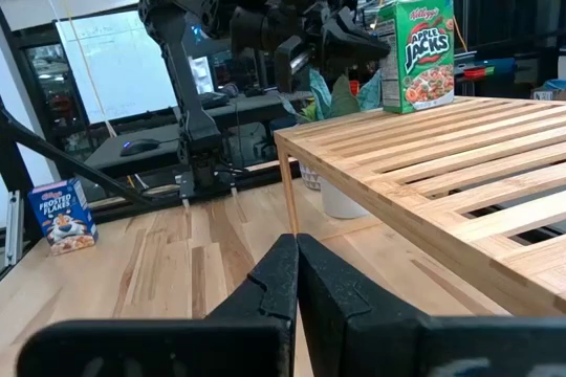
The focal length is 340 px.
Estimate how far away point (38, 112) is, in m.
3.389
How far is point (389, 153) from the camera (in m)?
0.272
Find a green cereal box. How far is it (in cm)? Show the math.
Position in the image: (414, 26)
Endpoints: (387, 56), (453, 56)
Size in the image = 453 - 387 = 66 px
Actual size ≈ 7.9 cm
Depth = focal length * actual size / size in the image = 340 * 7.9 / 66 = 40.7 cm
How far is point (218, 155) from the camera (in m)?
0.754
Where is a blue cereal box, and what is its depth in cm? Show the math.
Position in the image: (58, 200)
Endpoints: (52, 185), (75, 250)
Size in the image = sqrt((75 - 52)^2 + (250 - 185)^2) = 69 px
Actual size ≈ 12.4 cm
Depth = focal length * actual size / size in the image = 340 * 12.4 / 69 = 61.1 cm
